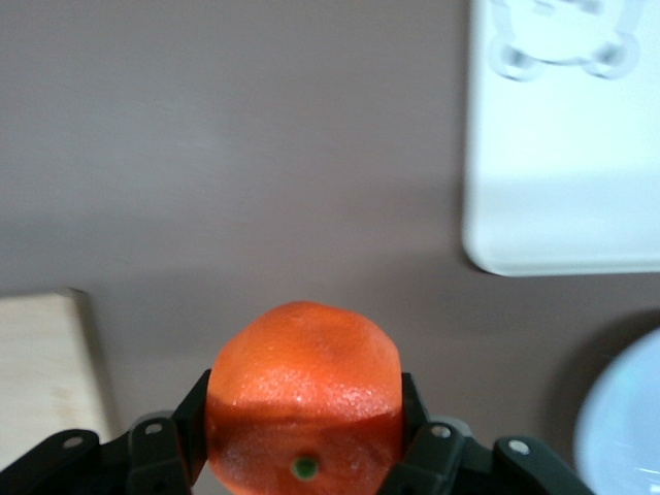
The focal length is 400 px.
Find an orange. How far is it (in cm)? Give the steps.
Position in the image: (305, 417)
Opposite edges: (207, 398), (401, 398)
Size in pixels = 401 - 207 = 194 px
Physical size ~ 6.1 cm
Depth = focal length * physical size / size in pixels = 400 * 6.1 / 194 = 12.6 cm
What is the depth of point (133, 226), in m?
0.331
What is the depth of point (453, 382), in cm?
36.1
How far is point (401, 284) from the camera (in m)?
0.342
